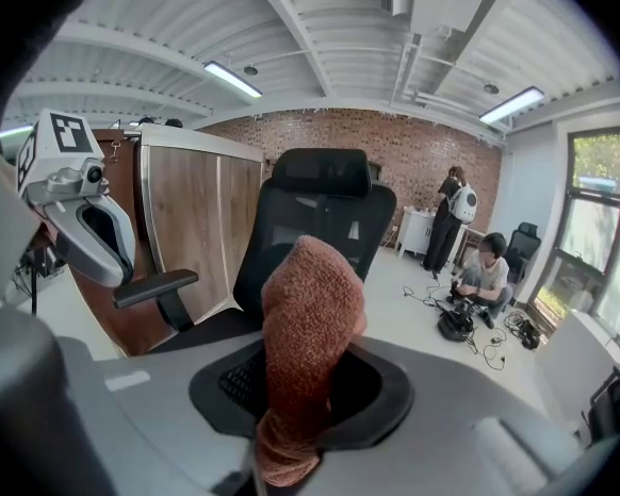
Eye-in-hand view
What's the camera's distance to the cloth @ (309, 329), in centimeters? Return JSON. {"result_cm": 7.3}
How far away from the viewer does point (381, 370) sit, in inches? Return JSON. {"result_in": 2.1}
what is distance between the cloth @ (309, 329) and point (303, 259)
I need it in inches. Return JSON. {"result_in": 1.4}
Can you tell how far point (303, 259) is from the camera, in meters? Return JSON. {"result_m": 0.084}
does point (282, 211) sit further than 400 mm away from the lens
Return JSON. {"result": true}
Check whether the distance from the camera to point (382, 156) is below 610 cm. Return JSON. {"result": true}
